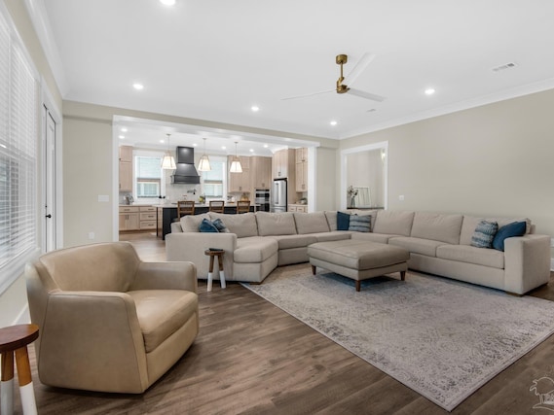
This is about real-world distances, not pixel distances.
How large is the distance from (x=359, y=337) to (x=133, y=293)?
1804 millimetres

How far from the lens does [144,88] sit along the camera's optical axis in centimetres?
450

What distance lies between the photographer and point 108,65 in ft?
12.2

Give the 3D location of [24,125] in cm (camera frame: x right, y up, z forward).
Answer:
(-213, 69, 248)

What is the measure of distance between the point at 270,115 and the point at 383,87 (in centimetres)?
233

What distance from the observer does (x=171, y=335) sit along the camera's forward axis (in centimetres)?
186

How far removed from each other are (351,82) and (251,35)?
1.65m

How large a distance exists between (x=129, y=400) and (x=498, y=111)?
19.4ft

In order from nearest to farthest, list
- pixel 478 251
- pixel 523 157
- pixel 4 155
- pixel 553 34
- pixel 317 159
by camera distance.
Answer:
pixel 4 155
pixel 553 34
pixel 478 251
pixel 523 157
pixel 317 159

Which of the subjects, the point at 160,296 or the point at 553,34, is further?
the point at 553,34

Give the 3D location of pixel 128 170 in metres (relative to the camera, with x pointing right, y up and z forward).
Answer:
(-4.62, 1.15, 9.06)

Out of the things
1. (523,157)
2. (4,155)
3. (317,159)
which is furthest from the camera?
(317,159)

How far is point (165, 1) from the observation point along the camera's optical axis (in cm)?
247

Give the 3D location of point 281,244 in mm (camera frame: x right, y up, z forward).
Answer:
(85, -605, 4718)

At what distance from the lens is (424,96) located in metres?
4.79

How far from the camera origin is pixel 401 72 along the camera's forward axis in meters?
3.87

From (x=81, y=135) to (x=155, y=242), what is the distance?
3168 millimetres

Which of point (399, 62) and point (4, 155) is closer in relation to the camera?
point (4, 155)

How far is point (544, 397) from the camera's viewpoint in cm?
163

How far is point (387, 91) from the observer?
4.59 metres

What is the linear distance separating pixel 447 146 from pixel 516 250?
263 centimetres

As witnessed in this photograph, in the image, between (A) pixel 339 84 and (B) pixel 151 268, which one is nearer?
(B) pixel 151 268

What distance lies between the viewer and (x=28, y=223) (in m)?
2.59
